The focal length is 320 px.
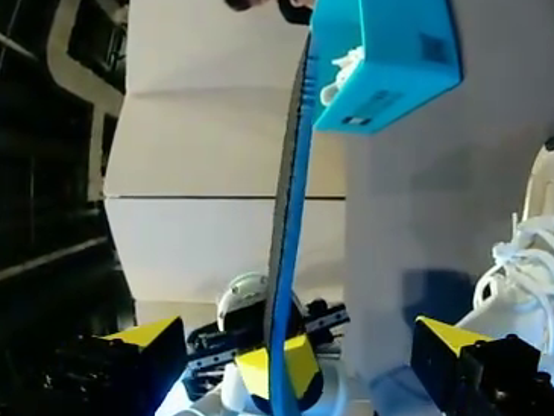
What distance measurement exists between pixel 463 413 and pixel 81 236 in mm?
6235

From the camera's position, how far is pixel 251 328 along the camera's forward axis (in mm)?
241

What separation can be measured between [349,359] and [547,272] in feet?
2.700

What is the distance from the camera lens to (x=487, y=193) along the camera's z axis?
0.313 metres

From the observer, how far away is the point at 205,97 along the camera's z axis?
178.3cm

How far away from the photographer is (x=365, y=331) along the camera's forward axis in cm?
74.0

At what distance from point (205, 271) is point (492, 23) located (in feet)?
6.050

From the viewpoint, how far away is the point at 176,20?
5.277ft

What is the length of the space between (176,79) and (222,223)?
92.4 centimetres

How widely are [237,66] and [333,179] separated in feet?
2.879

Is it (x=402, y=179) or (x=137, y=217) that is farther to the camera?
(x=137, y=217)

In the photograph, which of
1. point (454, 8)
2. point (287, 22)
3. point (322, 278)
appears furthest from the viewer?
point (322, 278)

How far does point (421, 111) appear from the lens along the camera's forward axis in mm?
465

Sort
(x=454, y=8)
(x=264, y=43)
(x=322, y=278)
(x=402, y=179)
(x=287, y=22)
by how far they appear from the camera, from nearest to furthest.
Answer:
(x=454, y=8) → (x=402, y=179) → (x=287, y=22) → (x=264, y=43) → (x=322, y=278)

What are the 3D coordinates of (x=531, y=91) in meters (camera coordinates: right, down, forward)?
(0.249, -0.116, 0.225)

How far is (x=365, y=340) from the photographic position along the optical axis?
739mm

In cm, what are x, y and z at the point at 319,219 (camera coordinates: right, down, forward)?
(22.9, 6.1, 171.0)

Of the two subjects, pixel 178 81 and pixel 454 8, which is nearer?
pixel 454 8

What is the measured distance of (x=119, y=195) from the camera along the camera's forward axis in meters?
1.592

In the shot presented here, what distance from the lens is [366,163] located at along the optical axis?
2.436 feet

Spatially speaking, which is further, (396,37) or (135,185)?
(135,185)

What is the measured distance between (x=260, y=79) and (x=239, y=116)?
0.889 ft

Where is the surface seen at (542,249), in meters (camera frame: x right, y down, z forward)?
(0.174, 0.028, 0.156)
